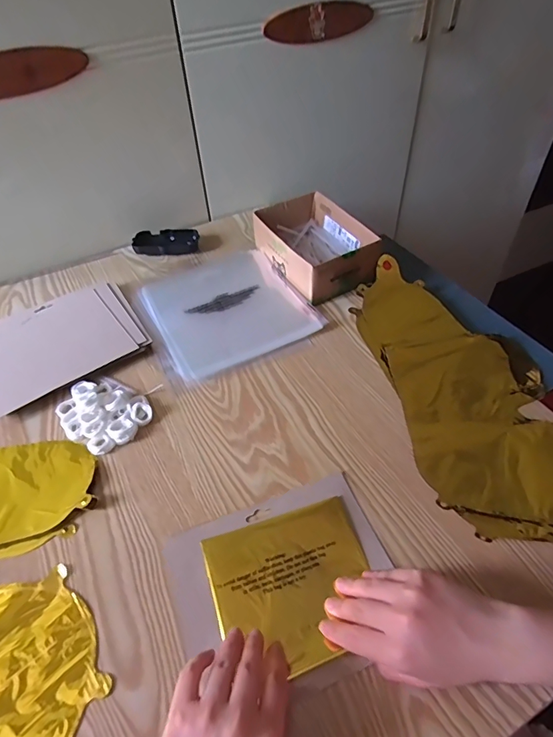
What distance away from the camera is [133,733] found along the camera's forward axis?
0.337 metres

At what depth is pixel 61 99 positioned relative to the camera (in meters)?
0.685

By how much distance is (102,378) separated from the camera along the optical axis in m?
0.581

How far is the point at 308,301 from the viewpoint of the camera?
0.657 metres

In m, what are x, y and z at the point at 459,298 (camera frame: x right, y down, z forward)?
(0.279, -0.108, 0.677)

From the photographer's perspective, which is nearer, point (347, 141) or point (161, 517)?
point (161, 517)

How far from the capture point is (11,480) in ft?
1.580

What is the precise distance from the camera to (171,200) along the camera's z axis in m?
0.824

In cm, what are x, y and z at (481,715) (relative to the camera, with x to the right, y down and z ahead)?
(15.5, 26.2, 33.5)

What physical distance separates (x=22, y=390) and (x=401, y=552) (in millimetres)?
485

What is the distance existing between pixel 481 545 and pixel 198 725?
285 millimetres

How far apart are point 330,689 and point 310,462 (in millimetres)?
204

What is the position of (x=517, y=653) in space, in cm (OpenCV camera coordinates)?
(16.7, 19.7, 30.6)

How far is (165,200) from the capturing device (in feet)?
2.701

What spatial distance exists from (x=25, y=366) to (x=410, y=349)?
1.674ft

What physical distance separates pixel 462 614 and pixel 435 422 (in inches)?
9.16

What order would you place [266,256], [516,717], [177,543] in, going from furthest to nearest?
[266,256] > [177,543] > [516,717]

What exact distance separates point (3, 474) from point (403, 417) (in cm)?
45.5

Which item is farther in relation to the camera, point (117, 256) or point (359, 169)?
point (359, 169)

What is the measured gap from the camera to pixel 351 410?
53.2 cm

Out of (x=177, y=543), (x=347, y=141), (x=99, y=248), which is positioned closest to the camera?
(x=177, y=543)

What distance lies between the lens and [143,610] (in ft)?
1.292

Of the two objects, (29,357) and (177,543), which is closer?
(177,543)
